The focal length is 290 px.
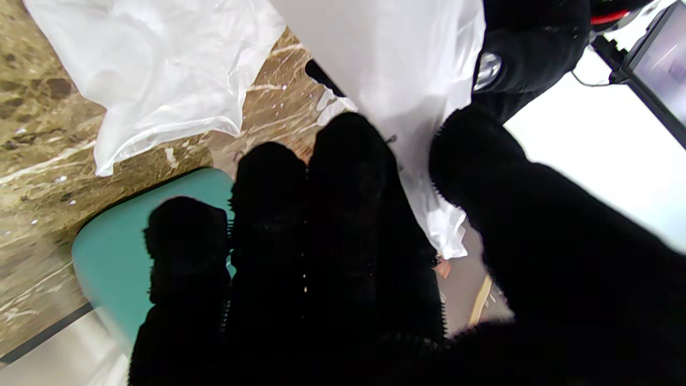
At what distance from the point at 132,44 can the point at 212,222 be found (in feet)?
0.319

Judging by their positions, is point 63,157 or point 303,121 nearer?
point 63,157

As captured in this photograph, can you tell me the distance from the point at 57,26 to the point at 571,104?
1.239 m

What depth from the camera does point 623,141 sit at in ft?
3.325

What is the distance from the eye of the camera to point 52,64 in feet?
0.381

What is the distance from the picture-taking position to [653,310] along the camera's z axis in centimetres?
4.2

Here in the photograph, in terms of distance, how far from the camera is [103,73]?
125 millimetres

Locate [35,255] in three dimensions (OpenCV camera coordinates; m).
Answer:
(-0.233, 0.050, 0.225)

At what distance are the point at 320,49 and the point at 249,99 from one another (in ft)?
0.620

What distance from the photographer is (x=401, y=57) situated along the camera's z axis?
79 millimetres

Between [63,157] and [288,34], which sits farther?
[288,34]

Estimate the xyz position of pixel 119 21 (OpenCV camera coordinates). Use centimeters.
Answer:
(-8.7, -6.9, 11.7)

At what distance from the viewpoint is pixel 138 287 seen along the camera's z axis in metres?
0.218

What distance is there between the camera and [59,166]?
0.538ft

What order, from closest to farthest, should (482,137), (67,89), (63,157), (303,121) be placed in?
(482,137)
(67,89)
(63,157)
(303,121)

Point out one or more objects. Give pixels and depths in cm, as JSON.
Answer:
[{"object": "glove", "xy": [407, 64], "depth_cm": 8.0}]

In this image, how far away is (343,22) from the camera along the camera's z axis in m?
0.073

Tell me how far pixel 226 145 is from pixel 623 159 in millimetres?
1418
